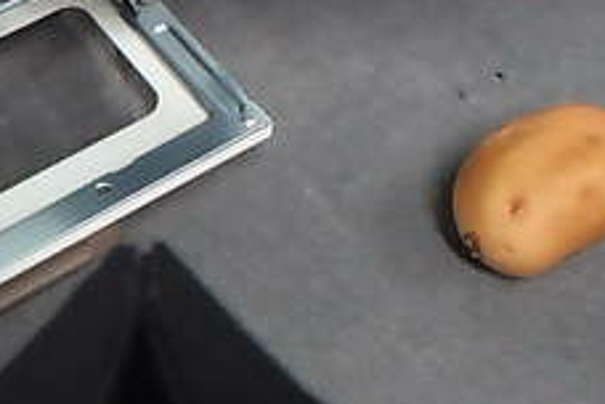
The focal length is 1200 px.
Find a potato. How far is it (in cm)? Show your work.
Pixel: (558, 174)
Opposite edges: (513, 120), (584, 244)
Span in the image = sqrt((584 - 513)^2 + (244 - 120)^2) = 143 px
True span ≈ 6.0 cm
Distance from the camera = focal length * true span / span in the image = 1200 * 6.0 / 143 = 50.3 cm
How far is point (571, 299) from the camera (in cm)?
53.7
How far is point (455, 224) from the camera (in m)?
0.57
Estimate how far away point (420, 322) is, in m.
0.54
